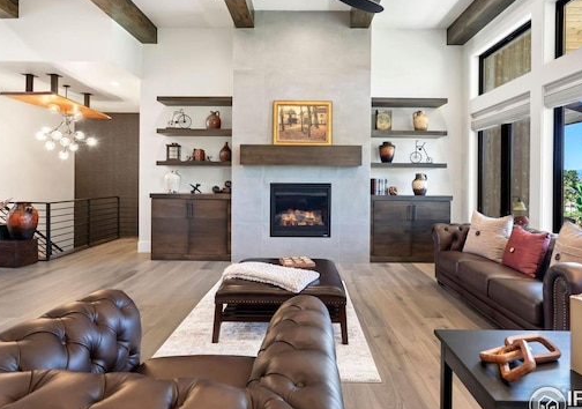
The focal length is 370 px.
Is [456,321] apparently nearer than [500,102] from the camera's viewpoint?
Yes

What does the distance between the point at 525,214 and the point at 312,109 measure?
10.4 feet

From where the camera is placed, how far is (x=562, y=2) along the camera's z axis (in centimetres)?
386

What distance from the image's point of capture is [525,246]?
3042 millimetres

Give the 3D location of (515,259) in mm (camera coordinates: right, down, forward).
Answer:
(1922, 467, 3119)

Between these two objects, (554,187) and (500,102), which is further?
(500,102)

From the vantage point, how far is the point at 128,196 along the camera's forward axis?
354 inches

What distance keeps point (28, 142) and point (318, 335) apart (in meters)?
8.66

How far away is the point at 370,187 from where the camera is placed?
18.3 feet

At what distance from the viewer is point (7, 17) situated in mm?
5101

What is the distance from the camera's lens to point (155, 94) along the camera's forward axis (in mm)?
6078

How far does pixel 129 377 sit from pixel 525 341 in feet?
4.17

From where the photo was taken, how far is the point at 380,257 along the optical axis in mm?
5589

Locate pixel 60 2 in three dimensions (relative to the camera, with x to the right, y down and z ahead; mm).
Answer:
(-3114, -2733, 5069)

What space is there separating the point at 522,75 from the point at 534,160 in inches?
43.4

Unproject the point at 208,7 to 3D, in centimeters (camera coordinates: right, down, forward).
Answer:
(-116, -278, 522)

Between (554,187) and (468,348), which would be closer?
(468,348)

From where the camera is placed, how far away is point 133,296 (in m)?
3.85

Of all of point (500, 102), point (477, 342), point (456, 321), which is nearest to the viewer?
point (477, 342)

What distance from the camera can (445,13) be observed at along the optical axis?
5.27 metres

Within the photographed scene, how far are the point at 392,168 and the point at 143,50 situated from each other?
4.46 meters

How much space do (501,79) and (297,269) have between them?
4296 millimetres

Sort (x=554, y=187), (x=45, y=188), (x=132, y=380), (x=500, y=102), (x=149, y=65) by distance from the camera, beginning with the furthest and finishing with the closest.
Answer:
1. (x=45, y=188)
2. (x=149, y=65)
3. (x=500, y=102)
4. (x=554, y=187)
5. (x=132, y=380)
